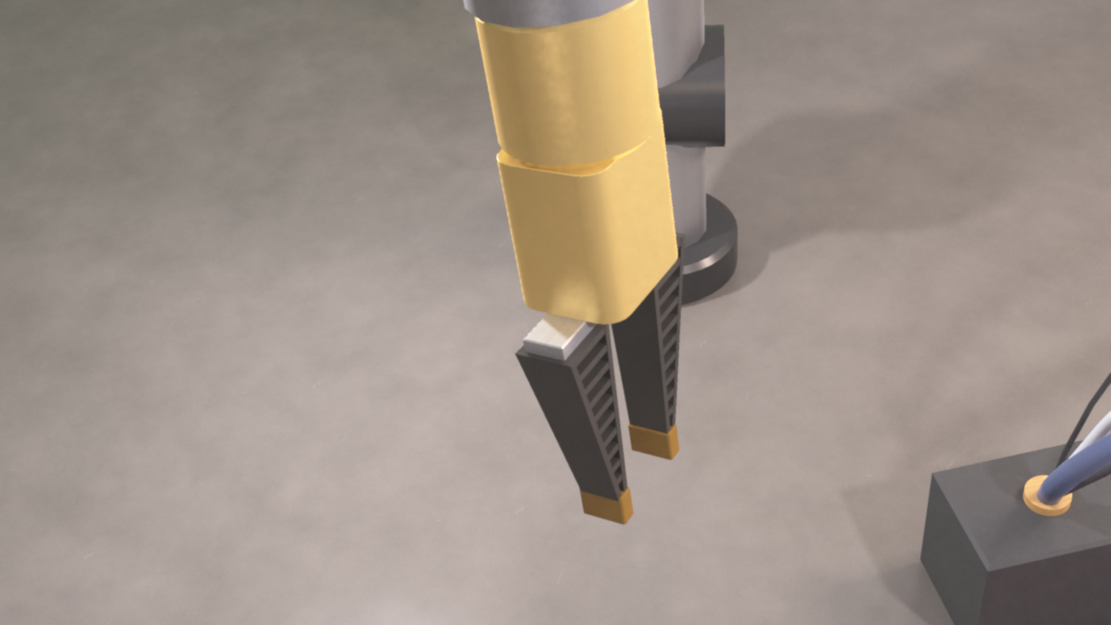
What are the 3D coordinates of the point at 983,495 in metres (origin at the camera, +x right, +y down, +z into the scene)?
(0.228, 0.098, 0.763)

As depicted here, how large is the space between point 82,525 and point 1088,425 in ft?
2.088

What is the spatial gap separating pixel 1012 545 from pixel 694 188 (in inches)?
13.74

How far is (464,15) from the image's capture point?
135.5 cm

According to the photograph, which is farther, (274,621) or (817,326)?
(817,326)

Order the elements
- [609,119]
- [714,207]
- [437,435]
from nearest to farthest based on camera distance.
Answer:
1. [609,119]
2. [437,435]
3. [714,207]

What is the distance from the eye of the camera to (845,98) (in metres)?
1.197

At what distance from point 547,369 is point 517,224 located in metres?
0.052

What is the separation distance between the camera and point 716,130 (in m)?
0.928

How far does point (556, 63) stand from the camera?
0.450 metres

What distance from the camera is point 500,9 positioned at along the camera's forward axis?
44.3 cm

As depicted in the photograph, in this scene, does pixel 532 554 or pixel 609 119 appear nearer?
pixel 609 119

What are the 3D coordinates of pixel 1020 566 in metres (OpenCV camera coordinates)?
(0.237, 0.130, 0.730)

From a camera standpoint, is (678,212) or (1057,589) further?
(678,212)

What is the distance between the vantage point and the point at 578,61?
0.450 metres

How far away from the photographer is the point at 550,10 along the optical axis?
437mm

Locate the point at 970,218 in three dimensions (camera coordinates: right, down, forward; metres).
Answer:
(0.309, -0.070, 1.064)

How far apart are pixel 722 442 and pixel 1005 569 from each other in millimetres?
226

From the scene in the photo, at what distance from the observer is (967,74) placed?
1.210 metres

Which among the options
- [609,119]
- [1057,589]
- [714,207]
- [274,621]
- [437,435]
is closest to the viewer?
[609,119]

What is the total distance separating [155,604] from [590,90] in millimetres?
527

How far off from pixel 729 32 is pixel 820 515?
22.49 inches

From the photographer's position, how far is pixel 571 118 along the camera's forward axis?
1.511 feet
